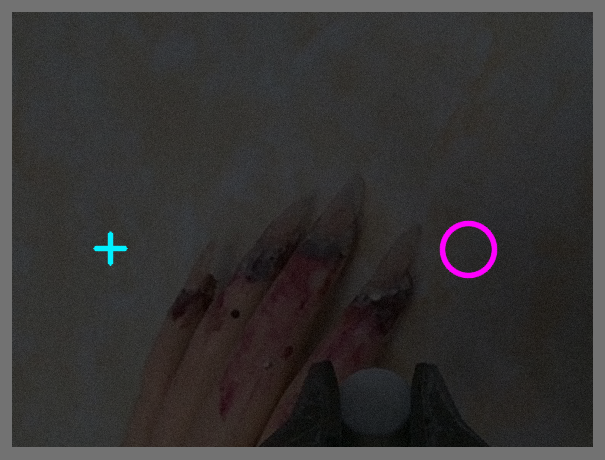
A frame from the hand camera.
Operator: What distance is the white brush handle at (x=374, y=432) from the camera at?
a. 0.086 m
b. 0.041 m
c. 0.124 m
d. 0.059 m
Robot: c
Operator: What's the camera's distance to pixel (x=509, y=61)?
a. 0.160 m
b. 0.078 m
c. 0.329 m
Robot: a
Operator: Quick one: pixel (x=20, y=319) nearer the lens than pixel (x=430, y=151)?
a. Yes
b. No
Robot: b
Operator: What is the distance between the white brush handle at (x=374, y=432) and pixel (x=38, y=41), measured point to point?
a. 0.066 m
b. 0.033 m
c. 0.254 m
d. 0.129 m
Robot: c
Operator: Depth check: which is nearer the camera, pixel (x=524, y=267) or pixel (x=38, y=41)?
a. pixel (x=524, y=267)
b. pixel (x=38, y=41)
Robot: a
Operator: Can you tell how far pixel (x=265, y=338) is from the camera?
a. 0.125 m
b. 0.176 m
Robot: b
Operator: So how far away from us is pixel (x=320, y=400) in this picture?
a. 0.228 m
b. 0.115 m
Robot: b
